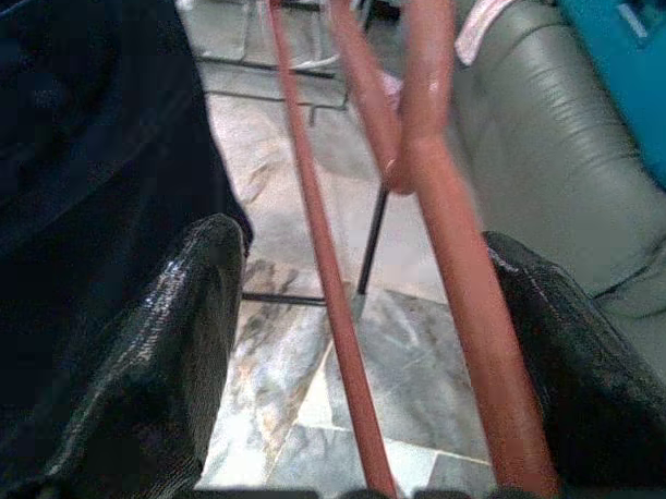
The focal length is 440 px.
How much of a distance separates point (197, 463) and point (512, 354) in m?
0.053

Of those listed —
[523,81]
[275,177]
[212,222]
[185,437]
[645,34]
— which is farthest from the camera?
[275,177]

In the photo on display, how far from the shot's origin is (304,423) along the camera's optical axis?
2.553 feet

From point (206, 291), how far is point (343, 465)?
0.766 meters

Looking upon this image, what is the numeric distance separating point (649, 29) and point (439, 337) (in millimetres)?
617

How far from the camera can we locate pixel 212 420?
78 mm

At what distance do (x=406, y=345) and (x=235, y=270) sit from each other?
2.749ft

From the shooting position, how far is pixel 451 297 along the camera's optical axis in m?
0.072

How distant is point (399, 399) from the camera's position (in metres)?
0.829

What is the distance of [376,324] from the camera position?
90.9cm

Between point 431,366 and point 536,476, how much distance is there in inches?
33.54

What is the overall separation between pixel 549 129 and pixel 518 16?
1.034 ft

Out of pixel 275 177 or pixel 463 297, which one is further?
pixel 275 177

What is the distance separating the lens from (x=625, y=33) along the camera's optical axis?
0.684m

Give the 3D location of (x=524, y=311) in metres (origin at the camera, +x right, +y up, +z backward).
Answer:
(0.031, -0.010, -0.071)

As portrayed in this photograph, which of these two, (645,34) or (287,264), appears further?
(287,264)

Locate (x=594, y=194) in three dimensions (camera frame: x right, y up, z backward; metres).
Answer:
(0.383, 0.080, -0.644)

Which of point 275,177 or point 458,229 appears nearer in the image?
point 458,229

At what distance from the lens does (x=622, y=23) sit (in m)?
0.691

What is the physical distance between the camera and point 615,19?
71.2 centimetres

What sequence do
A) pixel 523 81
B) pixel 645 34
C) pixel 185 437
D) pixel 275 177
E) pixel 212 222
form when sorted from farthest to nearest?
pixel 275 177 > pixel 523 81 > pixel 645 34 > pixel 212 222 > pixel 185 437

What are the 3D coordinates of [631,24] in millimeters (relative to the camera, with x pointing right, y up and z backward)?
(455, 343, -669)

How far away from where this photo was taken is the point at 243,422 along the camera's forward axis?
76.4cm
